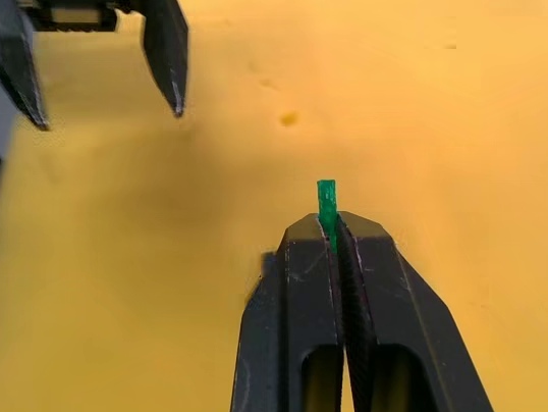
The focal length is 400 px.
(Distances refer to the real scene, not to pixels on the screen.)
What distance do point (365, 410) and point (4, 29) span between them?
0.525ft

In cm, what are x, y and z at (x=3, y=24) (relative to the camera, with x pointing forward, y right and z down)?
(13.8, -9.3, -6.2)

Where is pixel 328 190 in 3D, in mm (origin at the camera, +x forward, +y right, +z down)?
(93, 13, -4)

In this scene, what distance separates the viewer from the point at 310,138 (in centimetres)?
25.2

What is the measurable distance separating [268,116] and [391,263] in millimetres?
204

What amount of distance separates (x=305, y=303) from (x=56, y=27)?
18.5 centimetres

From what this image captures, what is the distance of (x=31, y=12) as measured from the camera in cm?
17.1

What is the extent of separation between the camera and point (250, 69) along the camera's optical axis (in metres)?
0.282

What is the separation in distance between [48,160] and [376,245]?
0.247 m

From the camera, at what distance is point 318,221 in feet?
0.289

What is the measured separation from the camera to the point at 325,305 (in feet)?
0.211

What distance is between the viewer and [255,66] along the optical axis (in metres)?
0.283

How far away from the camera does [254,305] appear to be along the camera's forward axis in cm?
6.8

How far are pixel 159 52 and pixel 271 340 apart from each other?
0.143 m

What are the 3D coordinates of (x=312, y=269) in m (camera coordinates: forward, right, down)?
(0.070, 0.007, 0.011)

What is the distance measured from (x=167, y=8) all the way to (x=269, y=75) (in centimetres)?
11.8

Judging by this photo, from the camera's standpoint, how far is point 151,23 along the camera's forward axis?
0.175m

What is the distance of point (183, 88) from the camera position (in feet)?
0.523
